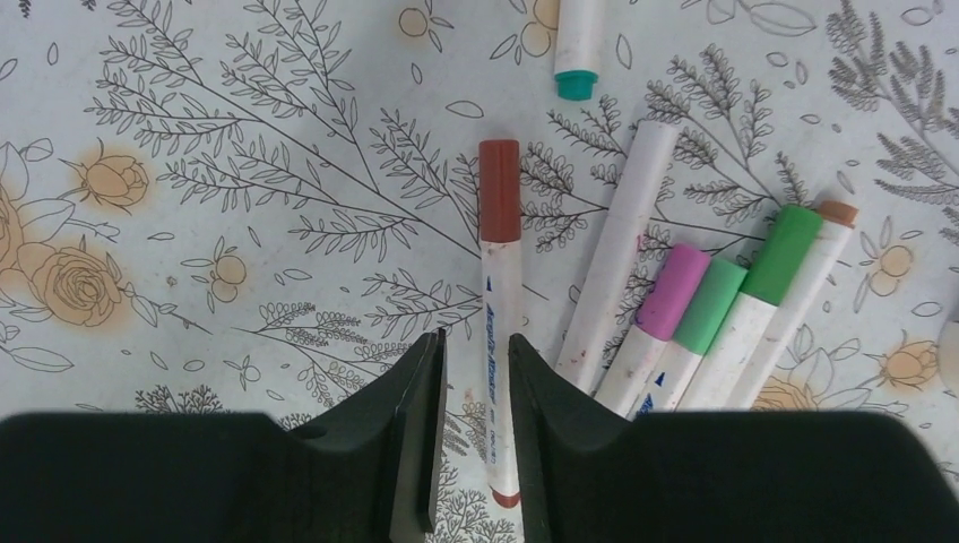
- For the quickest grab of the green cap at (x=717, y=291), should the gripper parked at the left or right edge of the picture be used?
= right
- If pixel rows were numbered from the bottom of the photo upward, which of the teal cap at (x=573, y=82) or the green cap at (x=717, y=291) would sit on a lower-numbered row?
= the green cap
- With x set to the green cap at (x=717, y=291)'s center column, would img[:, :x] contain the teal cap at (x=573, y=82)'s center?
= yes
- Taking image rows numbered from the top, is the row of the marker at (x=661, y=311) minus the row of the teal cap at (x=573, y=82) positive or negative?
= positive
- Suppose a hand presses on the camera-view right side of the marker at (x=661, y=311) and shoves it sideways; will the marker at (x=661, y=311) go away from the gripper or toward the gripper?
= toward the gripper
